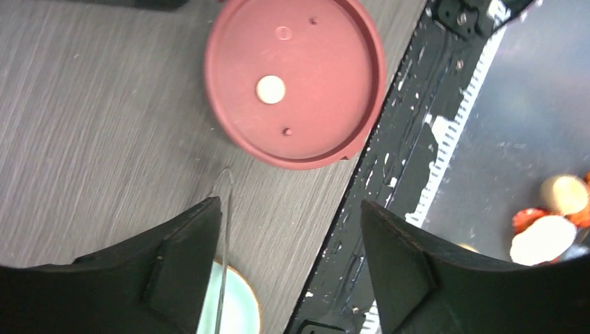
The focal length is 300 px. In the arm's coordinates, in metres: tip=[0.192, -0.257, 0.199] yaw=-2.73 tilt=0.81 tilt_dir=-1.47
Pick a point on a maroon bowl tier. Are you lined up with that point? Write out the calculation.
Maroon bowl tier: at (296, 50)
Spot straight below the gripper: (239, 166)
Error right in the image: about 0.033 m
Error up in the image: about 0.100 m
Image right, in the arm's axes = (cos(yaw), sin(yaw)) = (cos(-2.73), sin(-2.73)) = (-0.916, -0.400)
Image up, in the arm's axes = (-sin(yaw), cos(yaw)) = (0.400, -0.916)
Move = error right * image right + error up * image up = 0.033 * (-0.916, -0.400) + 0.100 * (0.400, -0.916) = (0.010, -0.105) m
Target = tip + move = (0.192, -0.257) + (0.010, -0.105) = (0.202, -0.362) m
Distance to move = sqrt(0.010^2 + (-0.105)^2) = 0.105 m
Lined up (within 0.02 m)? 0.105 >= 0.02, so no
